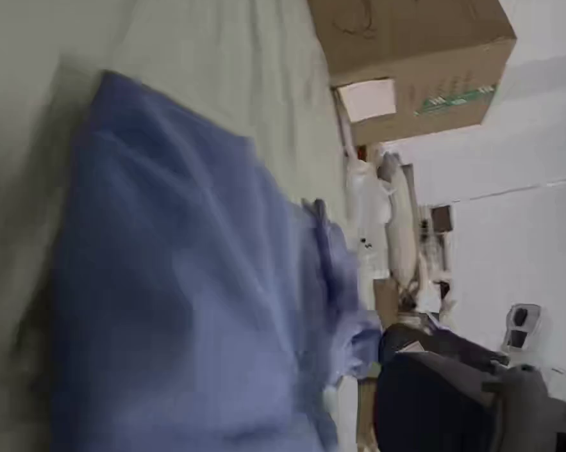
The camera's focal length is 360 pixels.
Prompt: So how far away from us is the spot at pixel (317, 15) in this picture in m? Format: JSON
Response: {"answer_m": 0.85}

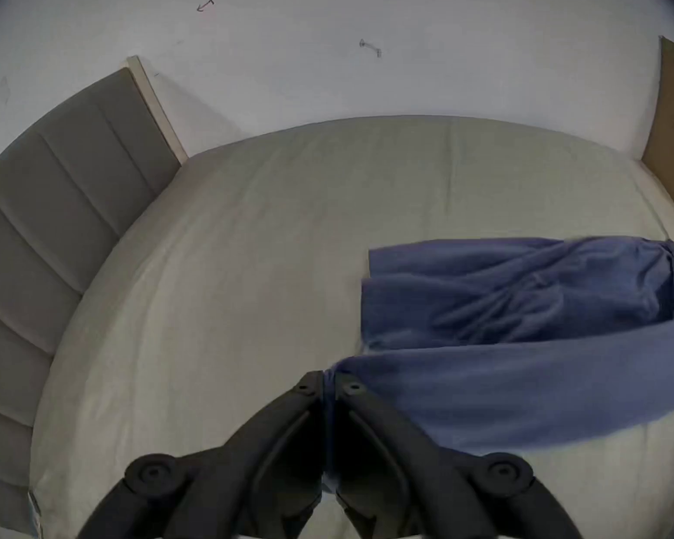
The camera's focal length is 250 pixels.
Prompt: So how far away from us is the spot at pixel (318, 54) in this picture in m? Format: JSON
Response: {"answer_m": 0.40}

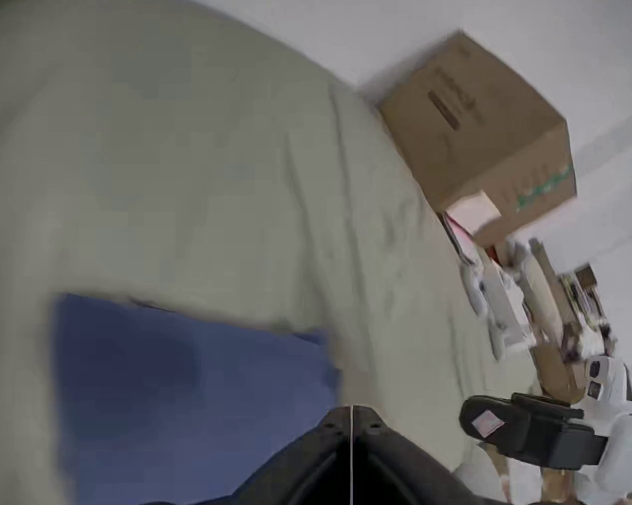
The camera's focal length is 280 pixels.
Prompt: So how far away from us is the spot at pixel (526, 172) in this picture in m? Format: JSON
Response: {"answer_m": 0.70}

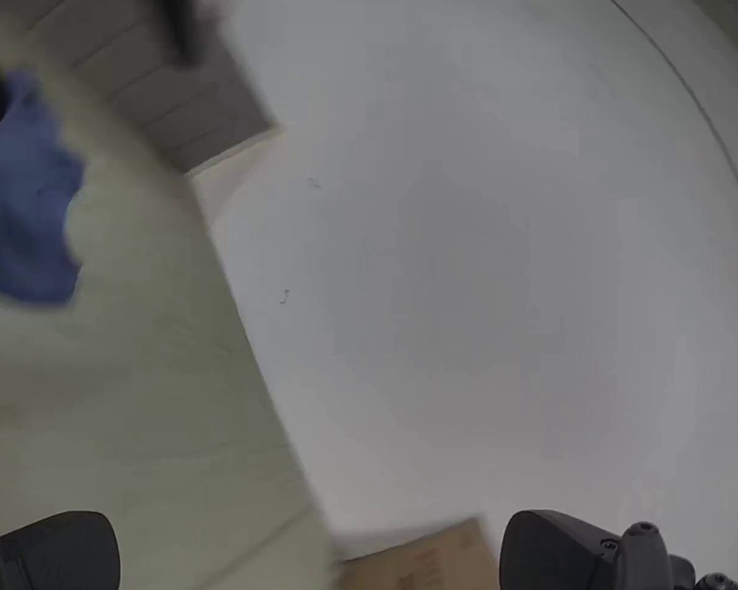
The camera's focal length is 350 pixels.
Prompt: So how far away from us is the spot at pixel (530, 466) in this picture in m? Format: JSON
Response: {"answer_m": 0.98}

